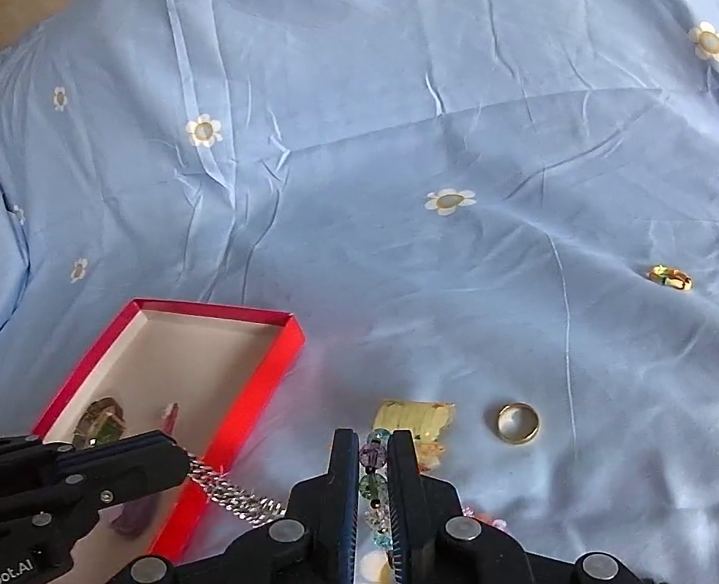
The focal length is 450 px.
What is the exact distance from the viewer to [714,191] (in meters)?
0.283

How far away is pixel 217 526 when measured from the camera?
0.230 meters

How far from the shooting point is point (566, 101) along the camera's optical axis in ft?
1.232

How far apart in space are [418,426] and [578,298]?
0.131 m

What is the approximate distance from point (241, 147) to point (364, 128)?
0.507 feet

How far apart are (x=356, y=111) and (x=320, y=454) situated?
1.224 feet

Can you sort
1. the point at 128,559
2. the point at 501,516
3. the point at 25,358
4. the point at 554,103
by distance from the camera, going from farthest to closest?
1. the point at 25,358
2. the point at 554,103
3. the point at 128,559
4. the point at 501,516

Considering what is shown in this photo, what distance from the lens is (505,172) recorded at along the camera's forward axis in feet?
1.259

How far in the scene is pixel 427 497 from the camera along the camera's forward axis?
0.092 m

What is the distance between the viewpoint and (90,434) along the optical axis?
12.84 inches

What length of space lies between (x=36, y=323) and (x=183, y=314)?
400mm

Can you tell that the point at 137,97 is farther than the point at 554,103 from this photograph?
Yes

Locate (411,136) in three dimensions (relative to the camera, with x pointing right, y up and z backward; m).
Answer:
(0.054, 0.164, -0.452)

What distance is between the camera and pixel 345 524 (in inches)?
3.14

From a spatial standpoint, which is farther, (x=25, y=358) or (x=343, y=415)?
(x=25, y=358)

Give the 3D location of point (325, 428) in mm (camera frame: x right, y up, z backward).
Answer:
(-21, -83, -267)

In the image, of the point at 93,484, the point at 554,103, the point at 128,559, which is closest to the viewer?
the point at 93,484

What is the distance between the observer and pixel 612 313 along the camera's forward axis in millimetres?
237

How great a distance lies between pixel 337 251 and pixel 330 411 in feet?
0.526

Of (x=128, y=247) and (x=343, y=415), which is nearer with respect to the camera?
(x=343, y=415)

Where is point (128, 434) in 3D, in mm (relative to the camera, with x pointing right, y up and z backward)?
(-188, -112, -317)

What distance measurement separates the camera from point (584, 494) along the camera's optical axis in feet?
0.579

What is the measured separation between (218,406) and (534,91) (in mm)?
404
